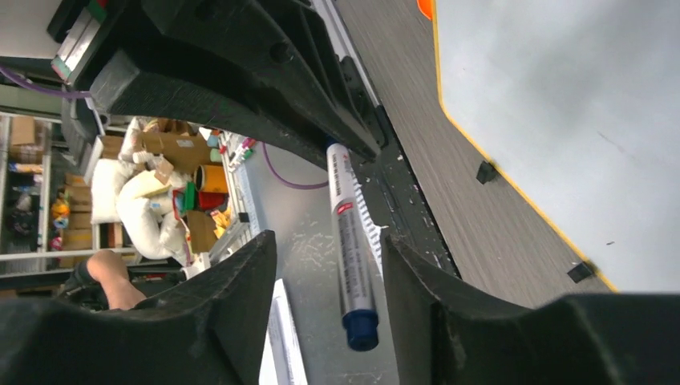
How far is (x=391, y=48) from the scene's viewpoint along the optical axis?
0.556 m

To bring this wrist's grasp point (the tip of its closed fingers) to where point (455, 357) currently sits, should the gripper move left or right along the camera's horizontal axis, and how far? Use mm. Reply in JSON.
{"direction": "right", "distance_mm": 23}

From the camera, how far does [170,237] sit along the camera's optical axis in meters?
3.044

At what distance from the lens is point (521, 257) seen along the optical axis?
39.5 cm

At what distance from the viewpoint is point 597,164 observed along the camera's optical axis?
245mm

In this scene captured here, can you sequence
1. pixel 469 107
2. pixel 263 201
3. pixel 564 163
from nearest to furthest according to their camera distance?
pixel 564 163 < pixel 469 107 < pixel 263 201

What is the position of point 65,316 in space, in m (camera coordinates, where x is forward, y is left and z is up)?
(0.036, 0.028, -0.012)

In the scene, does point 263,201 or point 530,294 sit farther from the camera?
point 263,201

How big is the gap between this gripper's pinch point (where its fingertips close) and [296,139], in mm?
48

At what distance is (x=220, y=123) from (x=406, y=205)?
16.38 inches

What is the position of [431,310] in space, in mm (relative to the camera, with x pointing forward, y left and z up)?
(70, -19, -23)

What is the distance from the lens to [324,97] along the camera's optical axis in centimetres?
14.8

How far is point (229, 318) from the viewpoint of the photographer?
0.261 ft

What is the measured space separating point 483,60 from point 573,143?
10.5 cm

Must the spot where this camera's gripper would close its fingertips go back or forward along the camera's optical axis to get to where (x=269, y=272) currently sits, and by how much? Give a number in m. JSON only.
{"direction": "back", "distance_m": 0.022}

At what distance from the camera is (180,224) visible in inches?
120.84

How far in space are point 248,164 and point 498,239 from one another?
27.39 inches

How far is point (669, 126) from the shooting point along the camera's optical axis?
0.180m

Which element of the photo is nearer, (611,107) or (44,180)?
(611,107)

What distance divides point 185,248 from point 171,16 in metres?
3.311

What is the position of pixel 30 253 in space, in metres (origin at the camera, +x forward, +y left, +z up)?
(3.219, 2.868, -0.527)

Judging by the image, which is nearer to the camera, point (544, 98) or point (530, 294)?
point (544, 98)

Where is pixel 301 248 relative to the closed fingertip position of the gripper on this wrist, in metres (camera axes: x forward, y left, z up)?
(0.581, 0.068, -0.090)

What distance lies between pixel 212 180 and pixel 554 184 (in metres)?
2.909

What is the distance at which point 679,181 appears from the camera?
0.634ft

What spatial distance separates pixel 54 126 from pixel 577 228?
4.531m

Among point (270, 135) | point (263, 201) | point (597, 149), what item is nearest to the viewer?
point (270, 135)
